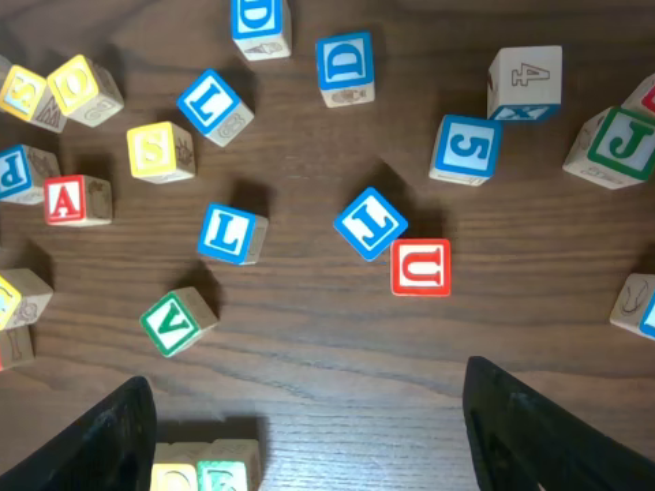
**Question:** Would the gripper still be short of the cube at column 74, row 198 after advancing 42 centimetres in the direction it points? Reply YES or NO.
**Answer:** NO

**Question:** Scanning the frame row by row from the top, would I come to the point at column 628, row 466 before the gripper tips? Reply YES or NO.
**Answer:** NO

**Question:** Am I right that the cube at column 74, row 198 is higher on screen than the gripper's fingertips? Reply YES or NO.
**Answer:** YES

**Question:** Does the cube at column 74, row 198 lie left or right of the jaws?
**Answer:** Left

